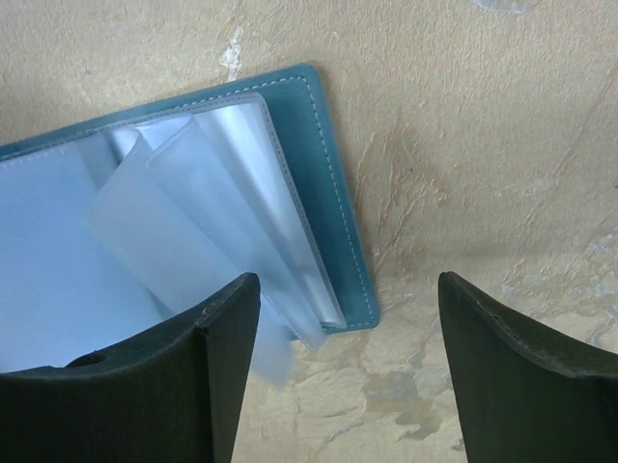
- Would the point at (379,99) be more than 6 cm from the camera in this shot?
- yes
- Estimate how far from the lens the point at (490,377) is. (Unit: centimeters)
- Estimated at 9.1 cm.
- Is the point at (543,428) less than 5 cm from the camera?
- no
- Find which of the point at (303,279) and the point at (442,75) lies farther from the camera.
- The point at (303,279) is further.
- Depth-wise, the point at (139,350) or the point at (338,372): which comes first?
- Pretty sure it's the point at (139,350).
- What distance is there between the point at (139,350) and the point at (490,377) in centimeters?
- About 7.5 cm apart.
